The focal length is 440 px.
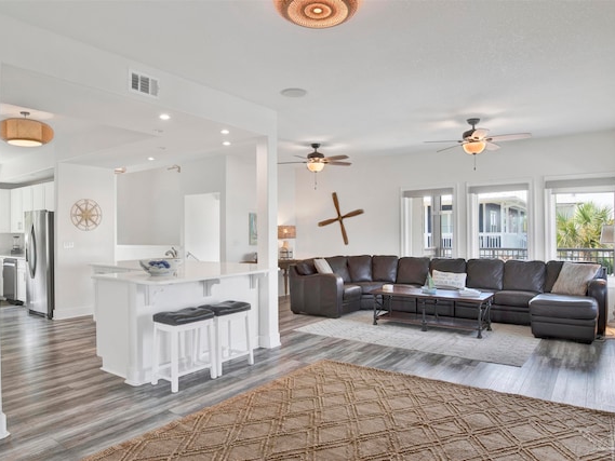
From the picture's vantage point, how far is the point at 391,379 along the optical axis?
3.87m

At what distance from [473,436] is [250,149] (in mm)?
5633

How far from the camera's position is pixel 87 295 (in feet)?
22.8

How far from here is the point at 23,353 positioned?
4684mm

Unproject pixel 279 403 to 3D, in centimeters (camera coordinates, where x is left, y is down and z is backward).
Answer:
(22, 132, -332)

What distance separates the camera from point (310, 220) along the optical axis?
9.61 metres

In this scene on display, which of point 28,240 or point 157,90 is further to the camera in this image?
point 28,240

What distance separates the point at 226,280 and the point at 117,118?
196 centimetres

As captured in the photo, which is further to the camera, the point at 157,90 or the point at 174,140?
the point at 174,140

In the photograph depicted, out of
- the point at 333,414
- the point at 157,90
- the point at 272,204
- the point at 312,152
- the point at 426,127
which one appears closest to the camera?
the point at 333,414

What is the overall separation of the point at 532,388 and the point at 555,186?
4275 mm

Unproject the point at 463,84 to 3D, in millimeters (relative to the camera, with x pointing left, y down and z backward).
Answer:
(-1549, -1455, -4386)

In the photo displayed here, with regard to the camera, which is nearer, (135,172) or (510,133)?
(510,133)

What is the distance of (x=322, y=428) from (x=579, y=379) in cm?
246

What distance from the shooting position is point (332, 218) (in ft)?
30.3

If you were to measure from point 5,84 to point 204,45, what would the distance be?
152cm

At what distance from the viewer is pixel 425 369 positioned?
4.17 meters

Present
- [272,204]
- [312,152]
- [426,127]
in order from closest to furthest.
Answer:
1. [272,204]
2. [426,127]
3. [312,152]

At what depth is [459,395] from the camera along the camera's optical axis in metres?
3.47

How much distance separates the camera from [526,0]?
2786mm

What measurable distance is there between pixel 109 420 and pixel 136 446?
0.52m

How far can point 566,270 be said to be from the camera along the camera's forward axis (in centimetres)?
615

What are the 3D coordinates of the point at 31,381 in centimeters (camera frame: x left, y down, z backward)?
(244, 134, -381)
